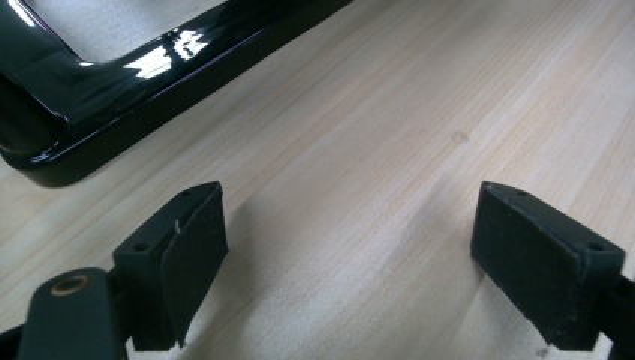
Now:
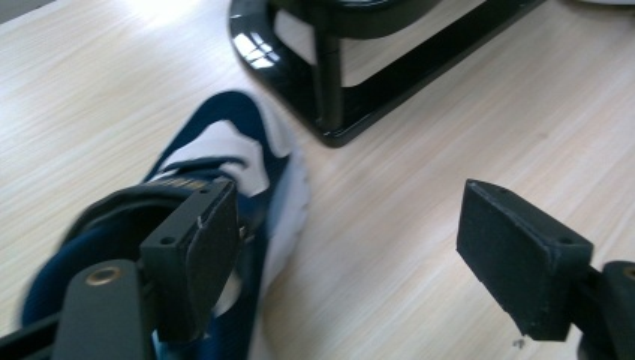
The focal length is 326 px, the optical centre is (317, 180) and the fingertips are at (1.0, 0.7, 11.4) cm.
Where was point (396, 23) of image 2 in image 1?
out of view
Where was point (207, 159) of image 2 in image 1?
out of view
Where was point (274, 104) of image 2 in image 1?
out of view
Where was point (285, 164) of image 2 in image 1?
out of view
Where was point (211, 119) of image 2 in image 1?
out of view
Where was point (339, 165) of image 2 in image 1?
[55, 225]
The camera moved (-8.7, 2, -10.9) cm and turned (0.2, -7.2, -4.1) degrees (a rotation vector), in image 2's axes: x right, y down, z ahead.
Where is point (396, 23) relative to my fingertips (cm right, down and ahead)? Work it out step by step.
Same point in image 1: out of view, so can't triangulate
Depth ≈ 15.2 cm
Right of the camera = (x − centre x) × depth / focal length = (396 − 317) × 15.2 / 326 = 3.7 cm
Down from the camera = (y − centre y) × depth / focal length = (23 − 180) × 15.2 / 326 = -7.3 cm
From the fingertips = (right, down, depth) − fingertips = (3.7, -7.3, 15.2) − (1.0, 0.7, 11.4) = (2.7, -8.0, 3.8) cm
Between the fingers? no
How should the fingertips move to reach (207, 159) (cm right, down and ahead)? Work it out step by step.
Same point in image 1: out of view, so can't triangulate
Depth ≈ 16.0 cm
Right of the camera = (x − centre x) × depth / focal length = (207 − 317) × 16.0 / 326 = -5.4 cm
Down from the camera = (y − centre y) × depth / focal length = (159 − 180) × 16.0 / 326 = -1.0 cm
From the fingertips = (right, down, depth) − fingertips = (-5.4, -1.0, 16.0) − (1.0, 0.7, 11.4) = (-6.4, -1.7, 4.6) cm
Between the fingers? no
